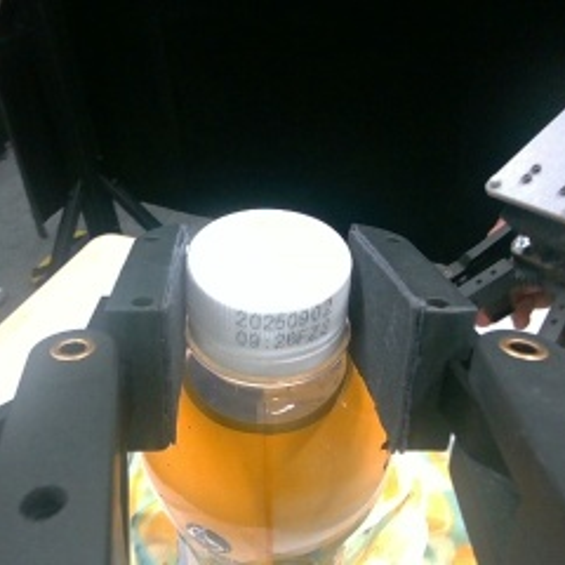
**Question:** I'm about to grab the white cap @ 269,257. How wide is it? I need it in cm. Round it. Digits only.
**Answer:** 3

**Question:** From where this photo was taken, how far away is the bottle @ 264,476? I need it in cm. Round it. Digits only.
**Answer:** 11

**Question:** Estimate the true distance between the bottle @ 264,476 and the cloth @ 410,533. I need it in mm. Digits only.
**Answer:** 188

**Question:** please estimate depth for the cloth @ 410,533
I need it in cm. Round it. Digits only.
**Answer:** 25

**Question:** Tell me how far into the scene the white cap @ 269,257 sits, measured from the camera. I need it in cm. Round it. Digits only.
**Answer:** 10

